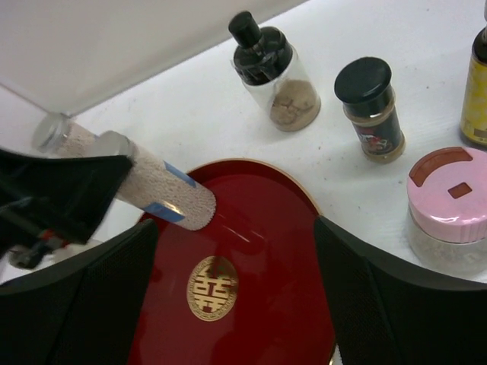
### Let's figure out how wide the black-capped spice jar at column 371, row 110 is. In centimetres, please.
3.6cm.

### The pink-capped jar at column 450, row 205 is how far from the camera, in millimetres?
156mm.

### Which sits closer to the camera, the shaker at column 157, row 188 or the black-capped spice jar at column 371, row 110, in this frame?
The black-capped spice jar.

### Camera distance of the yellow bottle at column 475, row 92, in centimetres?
20.6cm.

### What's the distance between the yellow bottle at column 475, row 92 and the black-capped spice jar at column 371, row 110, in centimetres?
6.8cm.

